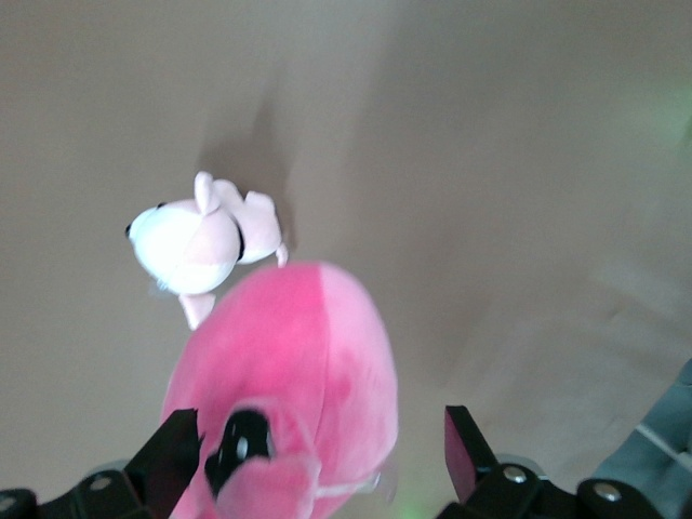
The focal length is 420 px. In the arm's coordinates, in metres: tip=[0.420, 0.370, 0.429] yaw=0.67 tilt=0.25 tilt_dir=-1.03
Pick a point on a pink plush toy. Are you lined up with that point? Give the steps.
Pink plush toy: at (287, 373)
Going straight down, the gripper lands at: (327, 362)
Offset right in the picture ≈ -0.017 m
Offset up in the picture ≈ -0.001 m
Picture right, in the arm's axes = (cos(yaw), sin(yaw)) = (cos(0.67), sin(0.67)) = (0.784, 0.621)
Picture up, in the arm's axes = (-sin(yaw), cos(yaw)) = (-0.621, 0.784)
Move = offset right * picture right + offset up * picture up = -0.017 * (0.784, 0.621) + (-0.001) * (-0.621, 0.784) = (-0.013, -0.011) m
New position = tip + move = (0.420, 0.370) + (-0.013, -0.011) = (0.407, 0.359) m
Distance to move = sqrt((-0.013)^2 + (-0.011)^2) = 0.017 m
Lined up (within 0.02 m)? 0.017 < 0.02, so yes
